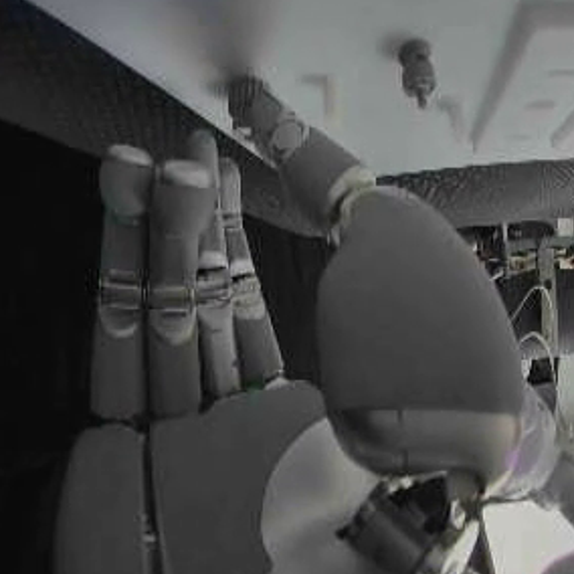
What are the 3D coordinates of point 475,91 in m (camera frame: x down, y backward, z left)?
(-0.077, -0.104, -0.100)

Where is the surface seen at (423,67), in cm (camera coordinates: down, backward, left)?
(-6.6, -8.3, -5.4)

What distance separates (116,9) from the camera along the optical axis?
6.3 centimetres

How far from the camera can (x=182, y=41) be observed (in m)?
0.084

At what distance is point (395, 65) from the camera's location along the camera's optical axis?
0.317 feet

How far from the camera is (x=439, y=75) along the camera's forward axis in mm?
98

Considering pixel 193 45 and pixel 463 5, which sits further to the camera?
pixel 193 45

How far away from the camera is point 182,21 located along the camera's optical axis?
0.074 metres

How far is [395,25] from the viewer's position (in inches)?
2.96

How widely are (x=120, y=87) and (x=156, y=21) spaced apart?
0.182ft

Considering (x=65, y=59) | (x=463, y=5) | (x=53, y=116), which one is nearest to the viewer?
(x=463, y=5)

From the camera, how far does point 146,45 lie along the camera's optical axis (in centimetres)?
8.3

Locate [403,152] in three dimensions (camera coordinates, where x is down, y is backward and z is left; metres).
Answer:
(-0.081, -0.187, -0.091)

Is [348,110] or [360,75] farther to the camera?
[348,110]

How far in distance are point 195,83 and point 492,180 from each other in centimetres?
30.6

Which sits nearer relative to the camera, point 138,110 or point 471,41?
point 471,41

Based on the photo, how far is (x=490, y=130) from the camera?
0.427 ft

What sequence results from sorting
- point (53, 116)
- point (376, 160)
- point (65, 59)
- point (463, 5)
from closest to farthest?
point (463, 5) → point (65, 59) → point (53, 116) → point (376, 160)

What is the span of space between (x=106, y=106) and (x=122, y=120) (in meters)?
0.017

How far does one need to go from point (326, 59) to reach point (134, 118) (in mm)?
123

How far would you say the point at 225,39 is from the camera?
3.36 inches

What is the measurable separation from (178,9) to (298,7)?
0.043 metres

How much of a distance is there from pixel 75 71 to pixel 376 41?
14.3 cm
